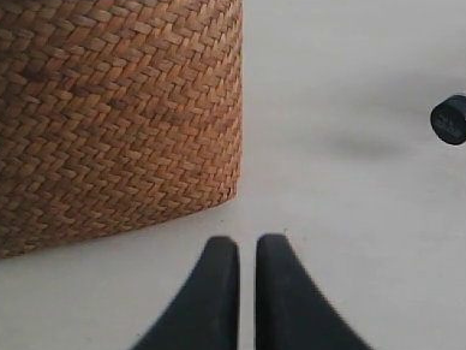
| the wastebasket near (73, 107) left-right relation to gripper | left |
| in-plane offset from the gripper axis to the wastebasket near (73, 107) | left: 8 cm / down: 2 cm |
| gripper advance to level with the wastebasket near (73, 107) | 16 cm |
